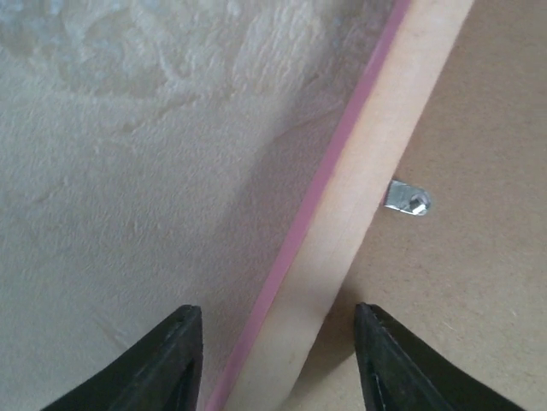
**Question:** How far is point x=531, y=186 from me, looking through this camera? No need to be exact.
**Answer:** ~11 cm

**Question:** Let me know whether point x=54, y=287 is farther from the camera than 20 cm.
**Answer:** no

**Question:** Depth estimate for point x=410, y=153, please. No need to be exact.
**Answer:** ~11 cm

**Question:** What depth would a depth sensor at the camera report for point x=156, y=205? No need to be exact.
**Answer:** ~10 cm

**Question:** How far into the scene is point x=528, y=13, counting from the camera? No need to be exact.
**Answer:** ~11 cm

**Question:** depth of point x=391, y=253
No need to be exact.
**Answer:** ~11 cm

**Question:** Estimate depth: point x=434, y=106. No need to be exact.
**Answer:** ~10 cm

